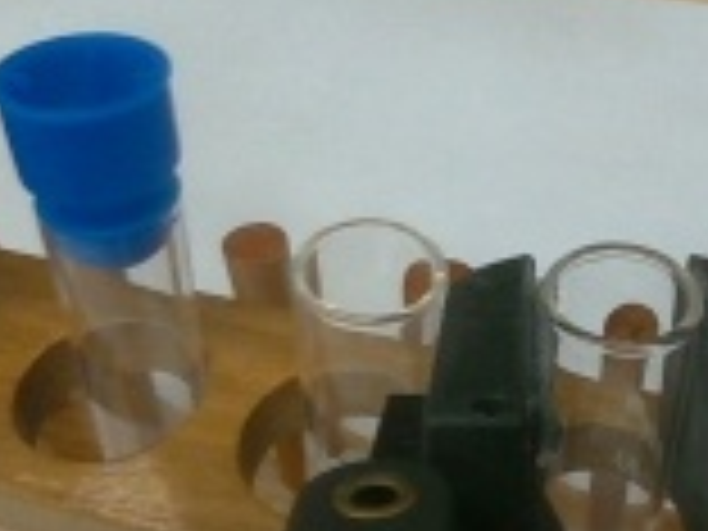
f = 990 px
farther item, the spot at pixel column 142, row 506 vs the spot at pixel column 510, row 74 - the spot at pixel column 510, row 74
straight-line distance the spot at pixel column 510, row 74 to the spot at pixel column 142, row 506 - 23.7 centimeters
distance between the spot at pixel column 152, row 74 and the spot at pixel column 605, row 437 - 5.5 centimeters
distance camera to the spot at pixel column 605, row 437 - 8.4 centimeters
